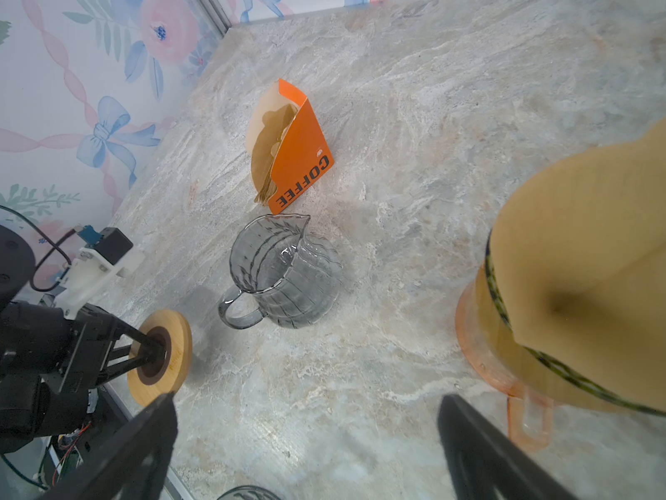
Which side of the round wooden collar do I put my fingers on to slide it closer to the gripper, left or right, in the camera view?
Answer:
left
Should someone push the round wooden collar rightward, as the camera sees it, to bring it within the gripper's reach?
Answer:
yes
